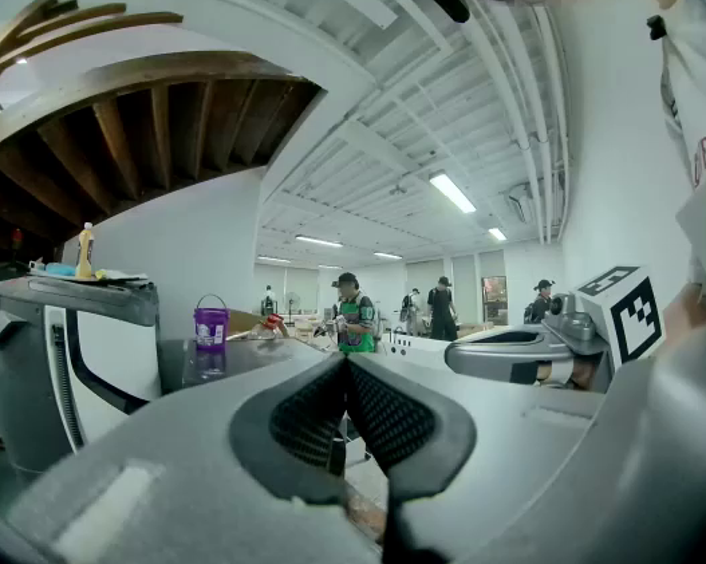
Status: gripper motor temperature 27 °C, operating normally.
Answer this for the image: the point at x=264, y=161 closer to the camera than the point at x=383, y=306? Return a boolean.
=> True
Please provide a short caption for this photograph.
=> Gripper's view of a busy indoor workspace
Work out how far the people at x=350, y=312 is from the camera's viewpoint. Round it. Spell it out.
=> Two hundred seven centimetres
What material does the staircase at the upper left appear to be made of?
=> Wood
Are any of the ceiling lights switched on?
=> Yes, several are lit.
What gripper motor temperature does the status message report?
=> 27 °C
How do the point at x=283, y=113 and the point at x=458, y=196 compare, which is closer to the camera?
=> The point at x=283, y=113
